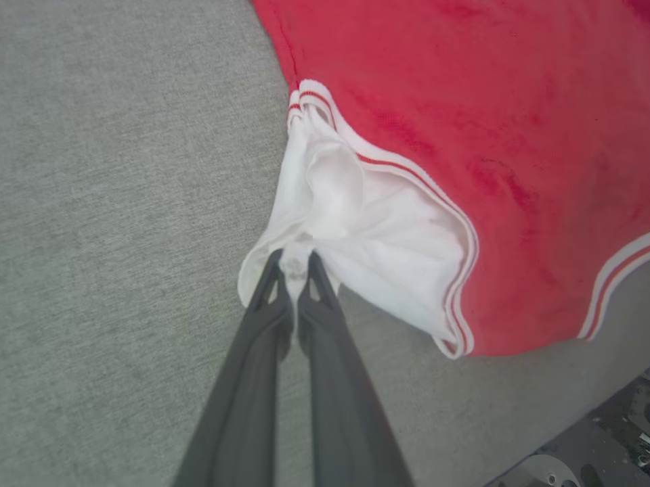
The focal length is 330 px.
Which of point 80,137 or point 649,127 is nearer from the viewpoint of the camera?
point 80,137

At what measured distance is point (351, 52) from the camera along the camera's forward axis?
188mm

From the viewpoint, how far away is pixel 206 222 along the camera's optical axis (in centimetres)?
15.2

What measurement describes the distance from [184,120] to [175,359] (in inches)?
4.49

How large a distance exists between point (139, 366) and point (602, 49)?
1.158 ft

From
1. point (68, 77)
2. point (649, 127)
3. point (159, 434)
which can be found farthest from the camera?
point (649, 127)

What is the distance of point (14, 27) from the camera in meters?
0.160

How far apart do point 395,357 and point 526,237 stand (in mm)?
95

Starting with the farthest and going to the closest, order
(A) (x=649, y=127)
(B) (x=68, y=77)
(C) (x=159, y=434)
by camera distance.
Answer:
(A) (x=649, y=127)
(B) (x=68, y=77)
(C) (x=159, y=434)

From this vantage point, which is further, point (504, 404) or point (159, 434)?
point (504, 404)

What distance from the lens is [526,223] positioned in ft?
0.591

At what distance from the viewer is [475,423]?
0.545ft

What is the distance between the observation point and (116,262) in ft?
0.460

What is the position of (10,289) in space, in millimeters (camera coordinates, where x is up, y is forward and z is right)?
(-19, 129, -132)

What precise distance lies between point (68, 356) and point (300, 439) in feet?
0.340

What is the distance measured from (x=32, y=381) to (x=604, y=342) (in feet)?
0.932

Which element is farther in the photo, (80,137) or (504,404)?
(504,404)

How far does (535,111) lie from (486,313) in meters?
0.135

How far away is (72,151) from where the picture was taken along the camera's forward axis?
147 mm

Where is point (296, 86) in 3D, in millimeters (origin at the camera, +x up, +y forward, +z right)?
(84, 174, -15)

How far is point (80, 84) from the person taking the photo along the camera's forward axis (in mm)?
156

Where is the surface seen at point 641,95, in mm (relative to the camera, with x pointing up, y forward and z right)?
(105, 227, 223)

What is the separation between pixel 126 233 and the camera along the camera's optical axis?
0.471ft
